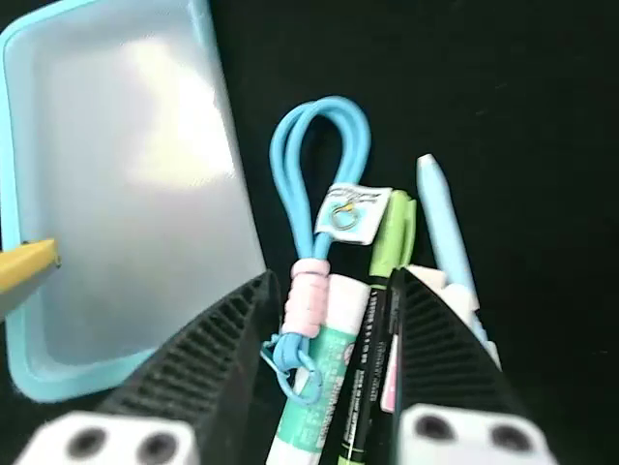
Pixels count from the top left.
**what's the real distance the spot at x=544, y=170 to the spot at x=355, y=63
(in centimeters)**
roughly 10.6 centimeters

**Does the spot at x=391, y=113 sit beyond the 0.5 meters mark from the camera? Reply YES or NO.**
NO

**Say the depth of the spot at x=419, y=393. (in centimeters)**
roughly 8.8 centimeters

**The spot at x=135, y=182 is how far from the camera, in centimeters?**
roughly 23.2 centimeters

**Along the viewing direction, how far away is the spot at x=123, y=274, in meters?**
roughly 0.222 meters

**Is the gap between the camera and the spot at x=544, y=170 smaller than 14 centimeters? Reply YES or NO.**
NO

